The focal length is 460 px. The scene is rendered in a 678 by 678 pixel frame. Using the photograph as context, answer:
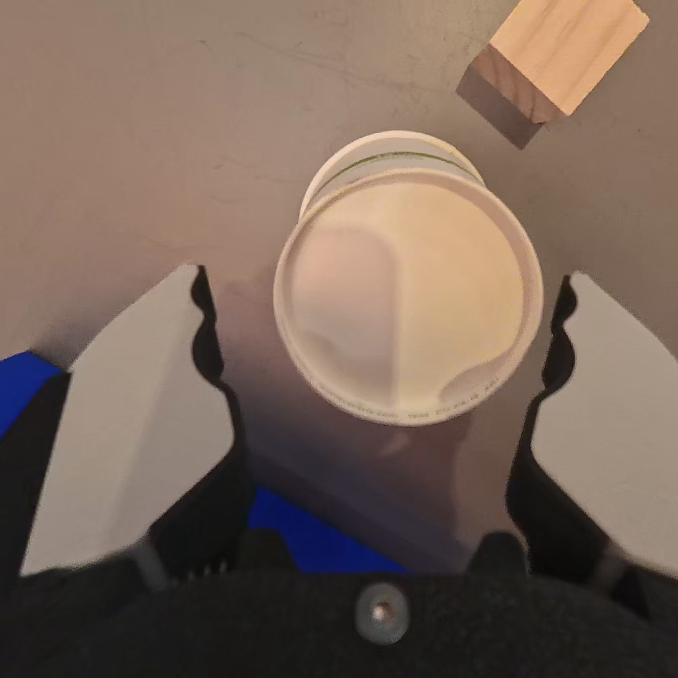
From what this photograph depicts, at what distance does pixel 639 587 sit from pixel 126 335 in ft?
0.314

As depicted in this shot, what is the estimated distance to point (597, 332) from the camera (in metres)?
0.092

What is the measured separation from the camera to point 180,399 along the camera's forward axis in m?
0.084

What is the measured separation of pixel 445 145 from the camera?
0.187m

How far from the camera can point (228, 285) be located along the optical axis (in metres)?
0.225

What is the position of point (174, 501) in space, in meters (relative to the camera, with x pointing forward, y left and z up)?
(0.069, 0.022, -0.022)

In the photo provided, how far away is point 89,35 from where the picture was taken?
0.621 ft

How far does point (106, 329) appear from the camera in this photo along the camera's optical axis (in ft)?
0.330

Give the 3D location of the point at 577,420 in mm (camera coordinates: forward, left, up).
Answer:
(75, -41, -13)

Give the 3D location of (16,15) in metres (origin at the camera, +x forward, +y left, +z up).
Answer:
(0.190, 0.129, 0.133)

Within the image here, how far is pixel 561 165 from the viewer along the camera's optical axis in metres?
0.187

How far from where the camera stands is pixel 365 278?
0.105 meters

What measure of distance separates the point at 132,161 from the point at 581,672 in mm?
227

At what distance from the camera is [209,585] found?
0.184 feet
